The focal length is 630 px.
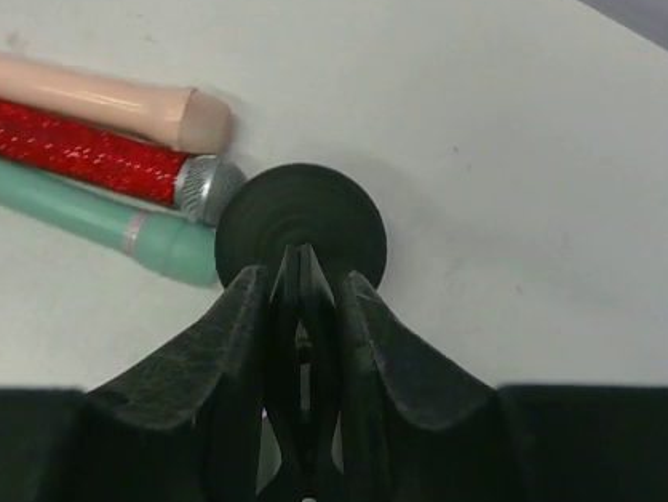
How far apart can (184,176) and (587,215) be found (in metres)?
0.32

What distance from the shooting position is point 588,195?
0.52 metres

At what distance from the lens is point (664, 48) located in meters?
0.54

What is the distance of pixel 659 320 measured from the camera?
52.3 cm

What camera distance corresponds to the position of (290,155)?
0.49 meters

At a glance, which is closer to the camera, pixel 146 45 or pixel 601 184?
pixel 146 45

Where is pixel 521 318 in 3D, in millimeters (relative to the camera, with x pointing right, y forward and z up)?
(149, 509, -53)

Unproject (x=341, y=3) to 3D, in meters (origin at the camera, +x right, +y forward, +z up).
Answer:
(0.006, 0.498, 0.201)

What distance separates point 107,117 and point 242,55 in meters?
0.12

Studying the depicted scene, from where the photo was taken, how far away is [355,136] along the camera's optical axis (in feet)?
1.63

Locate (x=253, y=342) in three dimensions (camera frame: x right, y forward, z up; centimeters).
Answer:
(-1.2, 9.7, -1.4)

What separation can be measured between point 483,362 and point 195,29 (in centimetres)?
34.6

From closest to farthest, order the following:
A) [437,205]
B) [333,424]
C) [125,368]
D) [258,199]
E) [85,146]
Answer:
[333,424] < [258,199] < [85,146] < [125,368] < [437,205]

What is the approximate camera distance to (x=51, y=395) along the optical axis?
34 millimetres

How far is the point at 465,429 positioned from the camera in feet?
0.11

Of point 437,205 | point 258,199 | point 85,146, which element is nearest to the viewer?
point 258,199

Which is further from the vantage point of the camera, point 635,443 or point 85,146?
point 85,146

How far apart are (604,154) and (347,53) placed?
228mm

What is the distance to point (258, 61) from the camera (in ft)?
1.60

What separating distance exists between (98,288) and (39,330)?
0.171ft

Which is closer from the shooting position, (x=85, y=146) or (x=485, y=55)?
(x=85, y=146)

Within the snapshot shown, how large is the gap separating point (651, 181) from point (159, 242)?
0.40 metres

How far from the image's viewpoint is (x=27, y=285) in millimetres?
463
